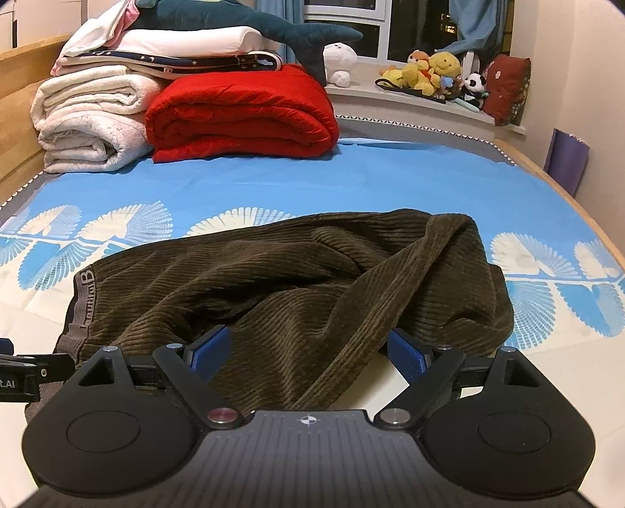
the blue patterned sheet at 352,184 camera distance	0.705 m
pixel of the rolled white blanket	90,125
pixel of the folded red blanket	242,113
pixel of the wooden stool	not visible
